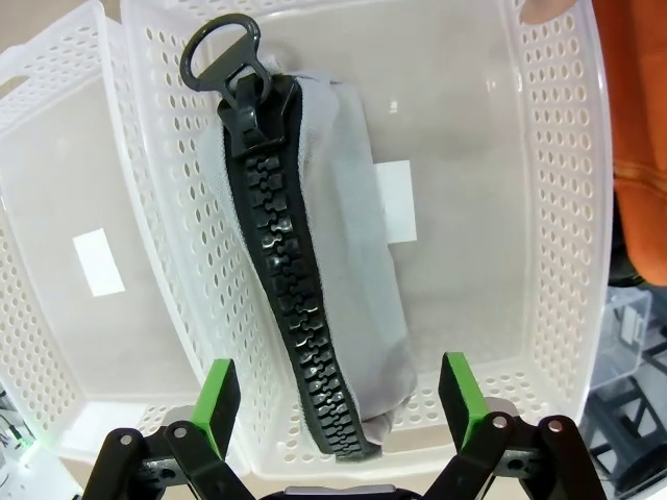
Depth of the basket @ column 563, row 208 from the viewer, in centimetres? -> That's 18.6 centimetres.
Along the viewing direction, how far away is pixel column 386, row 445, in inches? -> Roughly 8.7 inches.
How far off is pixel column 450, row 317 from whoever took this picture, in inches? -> 9.7 inches.
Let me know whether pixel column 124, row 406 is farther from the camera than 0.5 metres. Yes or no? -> no
